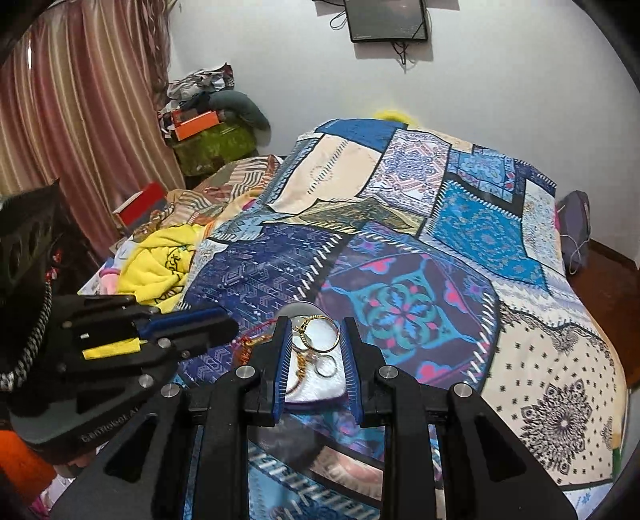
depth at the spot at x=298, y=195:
54 centimeters
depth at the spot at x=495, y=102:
77 centimeters
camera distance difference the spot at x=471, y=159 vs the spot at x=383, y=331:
28 centimeters
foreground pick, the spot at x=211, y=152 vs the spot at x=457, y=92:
the spot at x=457, y=92
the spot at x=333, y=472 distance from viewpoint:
15 centimeters
